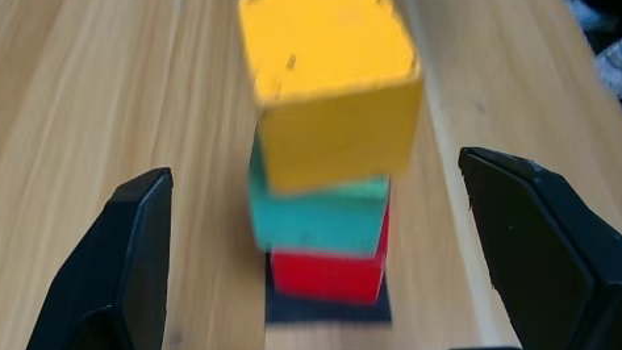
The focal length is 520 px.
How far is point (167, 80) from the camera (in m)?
0.280
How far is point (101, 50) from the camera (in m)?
0.298
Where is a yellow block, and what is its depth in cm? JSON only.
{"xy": [334, 63], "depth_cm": 12.2}
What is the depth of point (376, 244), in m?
0.169
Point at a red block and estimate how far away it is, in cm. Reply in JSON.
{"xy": [304, 274], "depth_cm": 19.2}
